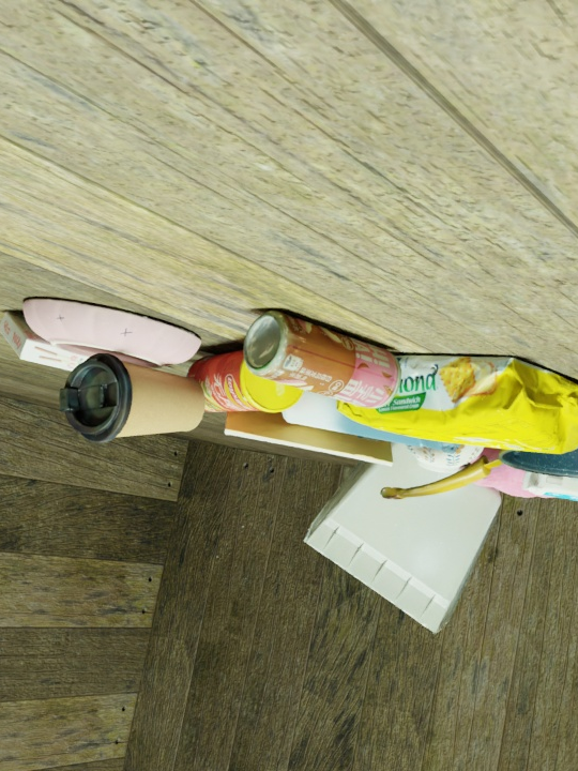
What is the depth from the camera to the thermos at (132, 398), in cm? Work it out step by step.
Edge pixels: (60, 406), (201, 388)
Real size across the view ≈ 15.2 cm
Apparent size = √((201 - 60)² + (406 - 388)²) = 142 px
Focal length ≈ 980 px
Distance = focal length × real size / apparent size = 980 × 15.2 / 142 = 104.9 cm
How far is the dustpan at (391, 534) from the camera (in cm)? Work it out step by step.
Edge pixels: (336, 492), (470, 574)
Real size across the view ≈ 22.2 cm
Apparent size = √((470 - 336)² + (574 - 492)²) = 157 px
Distance = focal length × real size / apparent size = 980 × 22.2 / 157 = 138.6 cm
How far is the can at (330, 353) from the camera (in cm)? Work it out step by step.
Edge pixels: (245, 337), (398, 383)
Real size across the view ≈ 14.0 cm
Apparent size = √((398 - 245)² + (383 - 337)²) = 160 px
Distance = focal length × real size / apparent size = 980 × 14.0 / 160 = 85.8 cm
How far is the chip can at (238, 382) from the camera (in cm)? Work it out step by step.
Edge pixels: (201, 388), (303, 391)
Real size across the view ≈ 11.2 cm
Apparent size = √((303 - 201)² + (391 - 388)²) = 102 px
Distance = focal length × real size / apparent size = 980 × 11.2 / 102 = 107.6 cm
